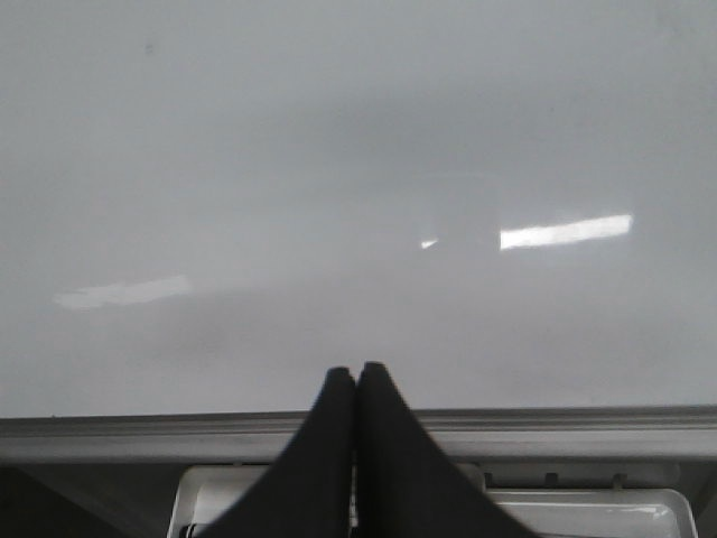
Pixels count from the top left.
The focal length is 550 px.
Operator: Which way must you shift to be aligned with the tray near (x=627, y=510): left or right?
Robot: right
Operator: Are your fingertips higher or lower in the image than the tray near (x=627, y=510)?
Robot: Higher.
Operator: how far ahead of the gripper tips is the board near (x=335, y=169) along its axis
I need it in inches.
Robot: 4.3
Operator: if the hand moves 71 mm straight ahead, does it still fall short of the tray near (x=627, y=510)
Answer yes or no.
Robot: Yes.
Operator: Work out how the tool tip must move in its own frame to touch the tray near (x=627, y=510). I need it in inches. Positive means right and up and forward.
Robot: 6.2, -7.2, 5.9
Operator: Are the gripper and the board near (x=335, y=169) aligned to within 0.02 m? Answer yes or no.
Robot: No.
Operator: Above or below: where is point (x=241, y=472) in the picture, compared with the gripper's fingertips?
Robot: Below.
